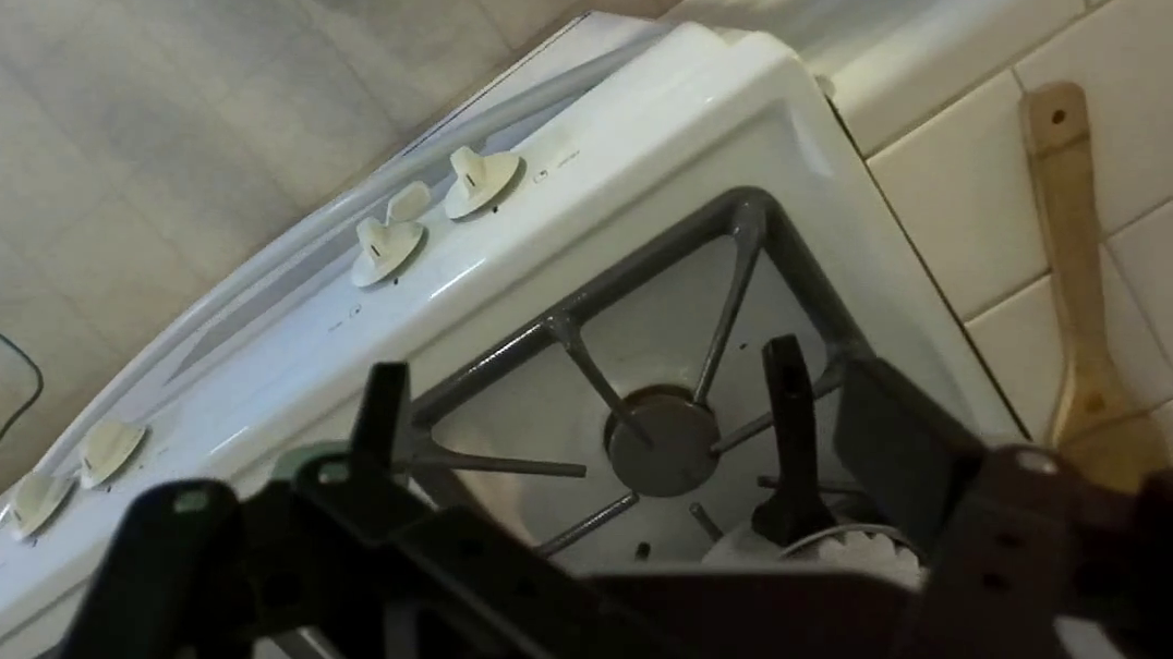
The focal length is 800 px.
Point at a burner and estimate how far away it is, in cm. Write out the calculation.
Pixel: (662, 467)
Edge pixels: (610, 461), (716, 420)
Size in pixels = sqrt((716 - 610)^2 + (461 - 420)^2) = 114 px
Actual size ≈ 6.8 cm
Distance from the camera = focal length * actual size / size in pixels = 800 * 6.8 / 114 = 47.7 cm
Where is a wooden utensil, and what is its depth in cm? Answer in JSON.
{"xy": [1108, 437], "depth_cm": 45.9}
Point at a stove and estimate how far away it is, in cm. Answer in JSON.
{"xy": [686, 239], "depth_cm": 42.4}
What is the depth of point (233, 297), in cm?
62.5
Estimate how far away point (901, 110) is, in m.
0.398
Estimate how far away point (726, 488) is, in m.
0.518
